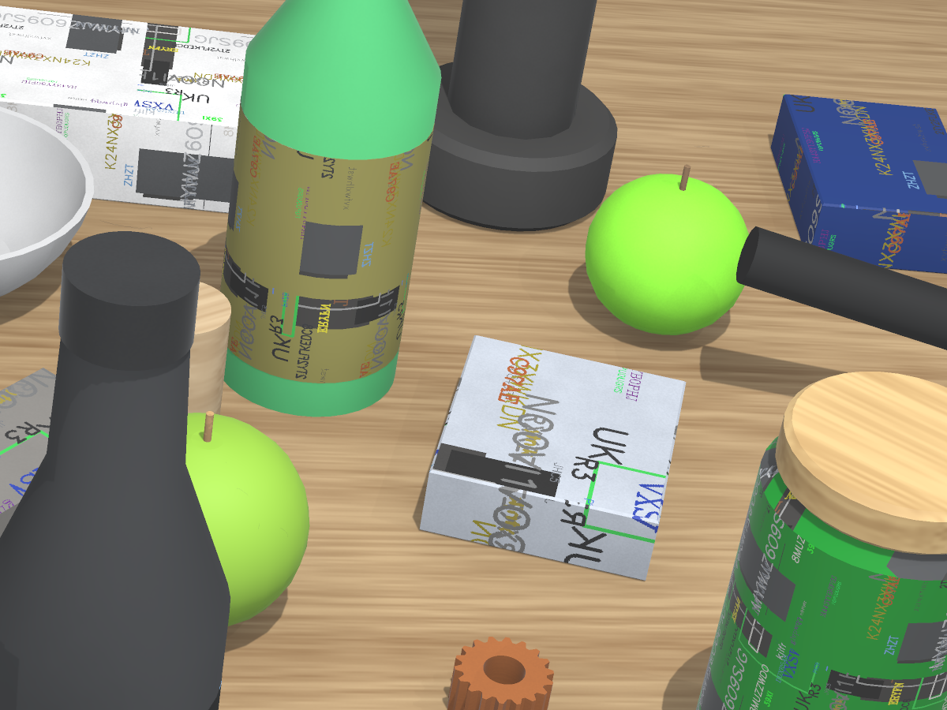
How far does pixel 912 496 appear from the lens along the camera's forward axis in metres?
0.688

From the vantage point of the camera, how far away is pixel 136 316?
0.540 meters

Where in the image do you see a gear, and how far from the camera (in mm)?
[499, 678], 795 mm

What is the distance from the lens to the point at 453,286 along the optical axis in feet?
3.262

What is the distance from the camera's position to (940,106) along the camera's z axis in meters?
1.185

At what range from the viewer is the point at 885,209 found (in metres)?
1.038

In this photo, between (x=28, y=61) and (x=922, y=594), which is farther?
(x=28, y=61)

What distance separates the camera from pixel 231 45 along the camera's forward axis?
1.046m

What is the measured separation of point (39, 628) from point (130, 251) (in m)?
0.091

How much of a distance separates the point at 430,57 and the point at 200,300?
0.377 ft

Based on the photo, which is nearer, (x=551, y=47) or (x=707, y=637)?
(x=707, y=637)

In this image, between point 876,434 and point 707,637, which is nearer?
point 876,434

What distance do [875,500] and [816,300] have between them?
241mm

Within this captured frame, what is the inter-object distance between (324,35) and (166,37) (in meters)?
0.222

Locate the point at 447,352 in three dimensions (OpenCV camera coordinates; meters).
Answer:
(-0.010, -0.001, 0.956)

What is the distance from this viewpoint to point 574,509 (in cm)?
84.7

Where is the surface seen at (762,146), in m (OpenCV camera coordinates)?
(0.130, -0.093, 1.128)

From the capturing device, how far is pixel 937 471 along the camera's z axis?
0.699 m
